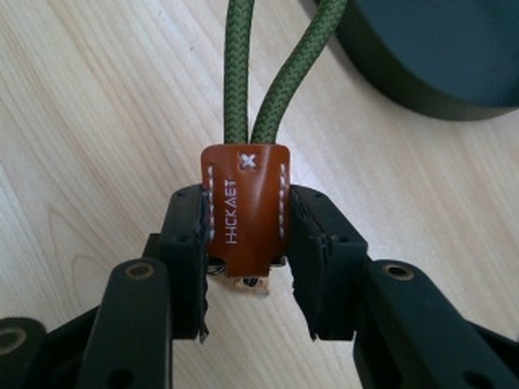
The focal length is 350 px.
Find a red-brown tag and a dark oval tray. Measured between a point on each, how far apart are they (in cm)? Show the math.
Red-brown tag: at (244, 169), depth ~ 9.4 cm
Dark oval tray: at (459, 57), depth ~ 19.8 cm
Offset across the image ~ 14.8 cm
Depth offset = 19.8 - 9.4 = 10.4 cm
Straight-line distance = sqrt(offset across the image**2 + depth offset**2) = sqrt(14.8**2 + 10.4**2) = 18.1 cm
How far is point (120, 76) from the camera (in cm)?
19.1
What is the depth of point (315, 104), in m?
0.195
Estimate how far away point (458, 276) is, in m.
0.194
